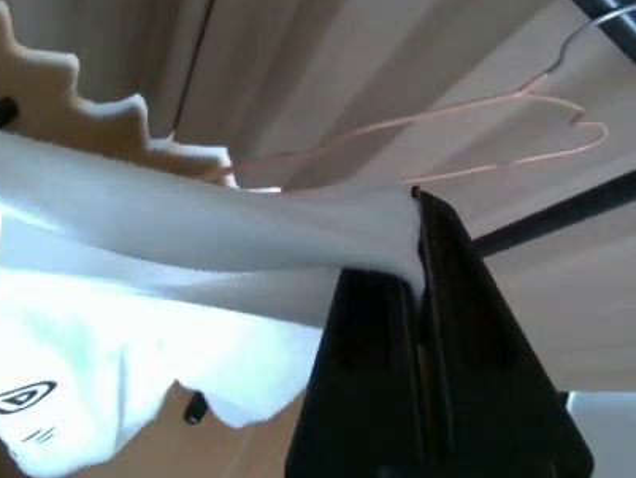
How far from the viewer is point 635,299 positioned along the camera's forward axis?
0.995m

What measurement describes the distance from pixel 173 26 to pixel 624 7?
902mm

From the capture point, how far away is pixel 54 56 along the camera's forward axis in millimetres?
1306

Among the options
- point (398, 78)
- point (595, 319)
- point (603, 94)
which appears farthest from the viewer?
point (595, 319)

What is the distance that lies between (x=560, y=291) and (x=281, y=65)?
0.774m

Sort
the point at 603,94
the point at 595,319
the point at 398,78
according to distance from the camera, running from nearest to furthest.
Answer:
the point at 603,94
the point at 398,78
the point at 595,319

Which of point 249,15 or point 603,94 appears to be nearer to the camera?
point 603,94

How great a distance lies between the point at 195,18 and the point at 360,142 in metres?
0.388

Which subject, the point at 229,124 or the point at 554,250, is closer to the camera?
the point at 554,250

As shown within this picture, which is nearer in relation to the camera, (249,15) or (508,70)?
(508,70)

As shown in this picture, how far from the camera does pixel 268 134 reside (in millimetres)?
1217

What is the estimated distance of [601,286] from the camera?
40.22 inches

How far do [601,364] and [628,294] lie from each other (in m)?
0.385

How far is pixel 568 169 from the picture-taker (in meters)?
0.821

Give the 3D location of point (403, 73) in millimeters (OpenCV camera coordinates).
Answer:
(144, -279, 854)

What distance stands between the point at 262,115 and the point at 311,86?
20.2cm

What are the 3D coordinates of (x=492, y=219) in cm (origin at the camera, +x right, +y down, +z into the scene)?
(36.6, -4.0, 105.3)

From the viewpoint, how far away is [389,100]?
36.43 inches

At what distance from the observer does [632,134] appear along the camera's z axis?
0.702 meters

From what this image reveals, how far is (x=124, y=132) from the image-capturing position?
4.335ft

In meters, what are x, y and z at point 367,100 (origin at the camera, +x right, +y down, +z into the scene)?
(0.093, -0.262, 0.967)

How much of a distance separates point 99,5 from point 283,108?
413 mm

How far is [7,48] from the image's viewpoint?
49.92 inches
